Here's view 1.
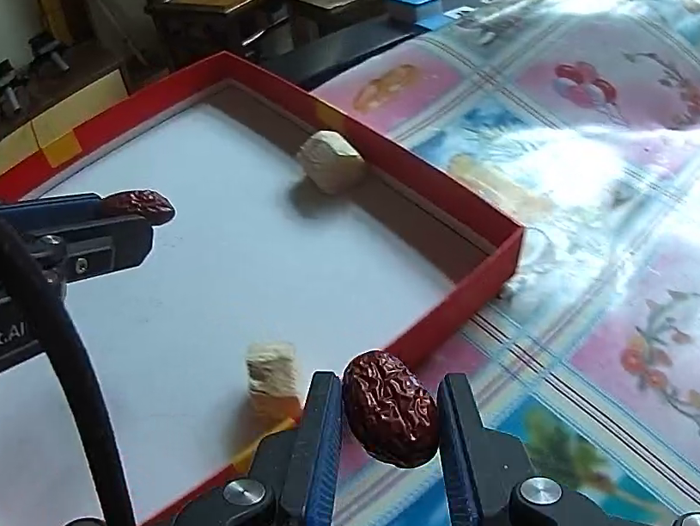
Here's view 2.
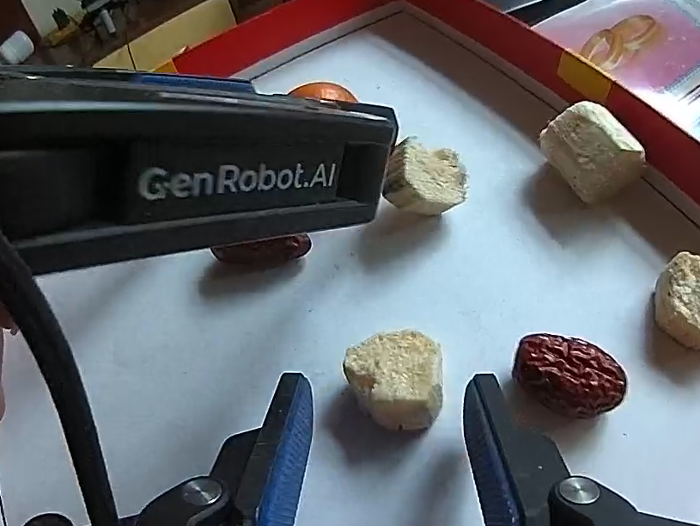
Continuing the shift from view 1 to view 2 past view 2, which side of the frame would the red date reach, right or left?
Right
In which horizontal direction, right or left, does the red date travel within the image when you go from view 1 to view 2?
Right
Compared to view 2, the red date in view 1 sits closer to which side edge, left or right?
Left
